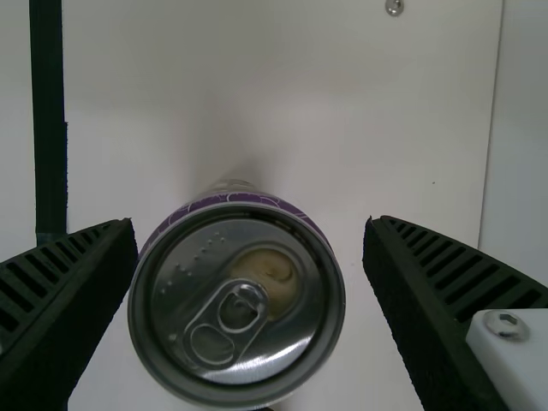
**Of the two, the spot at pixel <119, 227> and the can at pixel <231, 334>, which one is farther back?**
The spot at pixel <119, 227>

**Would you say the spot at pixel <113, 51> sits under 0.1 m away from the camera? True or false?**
False

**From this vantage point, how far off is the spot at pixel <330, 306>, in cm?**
~8.8 cm

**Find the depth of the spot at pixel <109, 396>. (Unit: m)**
~0.234 m

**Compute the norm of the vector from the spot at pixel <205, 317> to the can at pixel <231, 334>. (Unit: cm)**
~0.8 cm

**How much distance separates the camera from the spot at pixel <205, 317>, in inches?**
~3.3 in

